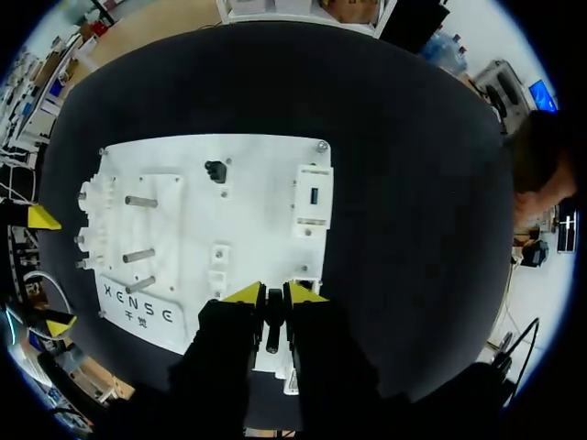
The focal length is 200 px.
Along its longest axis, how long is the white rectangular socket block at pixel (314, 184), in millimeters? 60 millimeters
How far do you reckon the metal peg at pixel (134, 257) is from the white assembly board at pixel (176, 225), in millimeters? 53 millimeters
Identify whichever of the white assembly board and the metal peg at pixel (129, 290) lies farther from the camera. the white assembly board
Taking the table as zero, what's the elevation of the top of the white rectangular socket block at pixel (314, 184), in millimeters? 27 millimeters
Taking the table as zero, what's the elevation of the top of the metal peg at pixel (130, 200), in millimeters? 53 millimeters
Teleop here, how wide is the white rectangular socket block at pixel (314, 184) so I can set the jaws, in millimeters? 29 millimeters
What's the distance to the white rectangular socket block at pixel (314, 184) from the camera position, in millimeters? 149 millimeters
